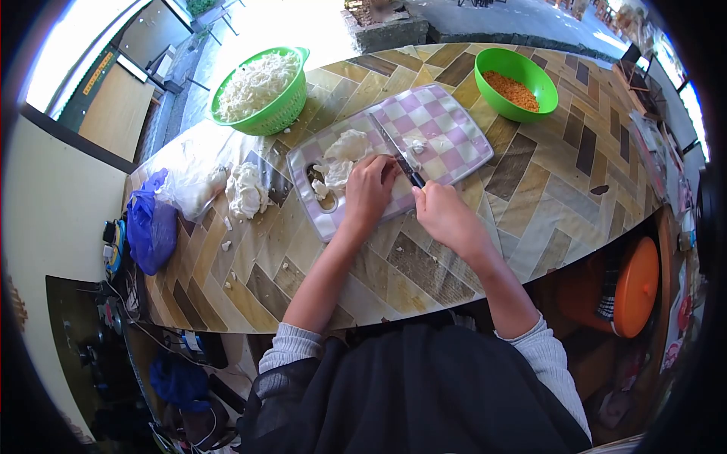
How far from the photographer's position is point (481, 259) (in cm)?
24.3

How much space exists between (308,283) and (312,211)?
129mm

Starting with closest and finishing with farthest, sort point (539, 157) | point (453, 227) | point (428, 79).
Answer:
point (453, 227) < point (539, 157) < point (428, 79)

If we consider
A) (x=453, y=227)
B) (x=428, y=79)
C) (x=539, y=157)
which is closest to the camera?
(x=453, y=227)

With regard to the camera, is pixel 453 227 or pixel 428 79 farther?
pixel 428 79

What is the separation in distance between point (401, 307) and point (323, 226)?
186 millimetres

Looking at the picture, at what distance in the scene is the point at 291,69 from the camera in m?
0.36

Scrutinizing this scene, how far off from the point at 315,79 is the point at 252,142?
0.710 ft

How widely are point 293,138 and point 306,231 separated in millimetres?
205

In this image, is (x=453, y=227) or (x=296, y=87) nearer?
(x=453, y=227)

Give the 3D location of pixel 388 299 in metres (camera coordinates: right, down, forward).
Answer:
(0.043, 0.128, 0.361)

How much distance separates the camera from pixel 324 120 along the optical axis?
1.493ft

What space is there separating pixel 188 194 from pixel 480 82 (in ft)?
2.20

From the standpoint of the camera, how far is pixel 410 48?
0.47 m

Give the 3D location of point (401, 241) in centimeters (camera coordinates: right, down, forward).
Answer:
(6.6, 3.4, 37.7)

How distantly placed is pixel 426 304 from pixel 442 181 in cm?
20.5

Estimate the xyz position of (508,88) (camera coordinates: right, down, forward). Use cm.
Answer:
(32.0, -28.8, 37.0)

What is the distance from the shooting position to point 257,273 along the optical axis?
0.41 m

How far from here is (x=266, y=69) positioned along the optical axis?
34.7 centimetres

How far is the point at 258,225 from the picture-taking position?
430mm

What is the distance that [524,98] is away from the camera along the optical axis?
0.36m

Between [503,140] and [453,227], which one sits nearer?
[453,227]

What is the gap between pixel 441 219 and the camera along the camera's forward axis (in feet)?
0.89
